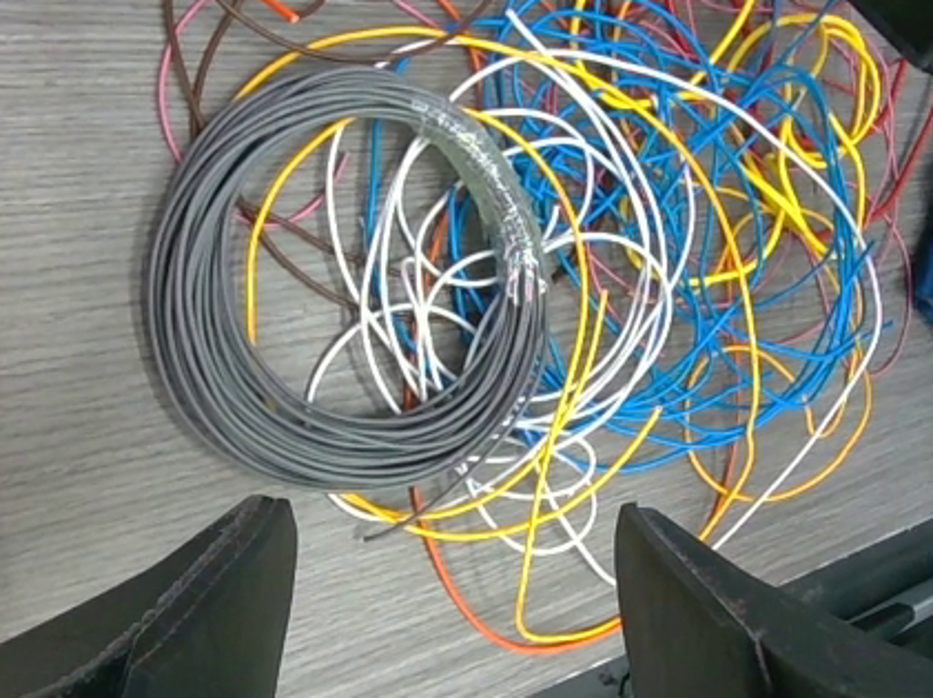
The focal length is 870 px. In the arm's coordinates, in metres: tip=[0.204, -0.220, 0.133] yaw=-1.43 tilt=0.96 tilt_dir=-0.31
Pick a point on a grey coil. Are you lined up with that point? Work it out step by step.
Grey coil: pixel (216, 353)
Spot straight below the gripper: (243, 464)
Gap right in the image ≈ -0.008 m
Gap up in the image ≈ 0.030 m
Image right, in the arm's axes = (cos(yaw), sin(yaw)) = (cos(-1.43), sin(-1.43)) = (0.140, -0.990)
Image up, in the arm's axes = (-sin(yaw), cos(yaw)) = (0.990, 0.140)
Move = gap right × image right + gap up × image up = -0.008 × (0.140, -0.990) + 0.030 × (0.990, 0.140) = (0.029, 0.012) m
New position = tip + move = (0.204, -0.220) + (0.029, 0.012) = (0.233, -0.208) m
Length of the move = √(0.029² + 0.012²) = 0.031 m
Lined up (within 0.02 m)? 0.031 ≥ 0.02, so no
